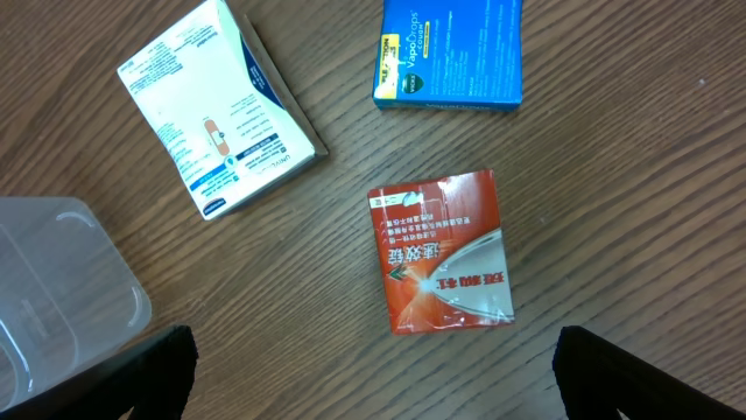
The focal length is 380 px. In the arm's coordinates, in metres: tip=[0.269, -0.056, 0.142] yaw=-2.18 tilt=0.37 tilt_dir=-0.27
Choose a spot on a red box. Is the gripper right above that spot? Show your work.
Red box: pixel (436, 216)
Going straight down, the gripper lands at: (398, 253)
Offset right in the image: about 0.021 m
Offset up in the image: about 0.021 m
Image right, in the arm's axes = (cos(yaw), sin(yaw)) = (cos(-2.18), sin(-2.18)) = (-0.572, -0.820)
Image up, in the arm's axes = (-sin(yaw), cos(yaw)) = (0.820, -0.572)
Move = offset right * image right + offset up * image up = 0.021 * (-0.572, -0.820) + 0.021 * (0.820, -0.572) = (0.005, -0.029) m
New position = tip + move = (0.269, -0.056) + (0.005, -0.029) = (0.274, -0.085) m
Distance to move = sqrt(0.005^2 + (-0.029)^2) = 0.029 m
Lined up (within 0.02 m)? 0.029 >= 0.02, so no
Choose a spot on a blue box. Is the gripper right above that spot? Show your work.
Blue box: pixel (449, 51)
Going straight down, the gripper lands at: (398, 253)
Offset right in the image: about 0.026 m
Offset up in the image: about 0.111 m
Image right, in the arm's axes = (cos(yaw), sin(yaw)) = (cos(-2.18), sin(-2.18)) = (-0.572, -0.820)
Image up, in the arm's axes = (-sin(yaw), cos(yaw)) = (0.820, -0.572)
Move = offset right * image right + offset up * image up = 0.026 * (-0.572, -0.820) + 0.111 * (0.820, -0.572) = (0.076, -0.085) m
New position = tip + move = (0.269, -0.056) + (0.076, -0.085) = (0.345, -0.141) m
Distance to move = sqrt(0.076^2 + (-0.085)^2) = 0.114 m
Lined up (within 0.02 m)? 0.114 >= 0.02, so no
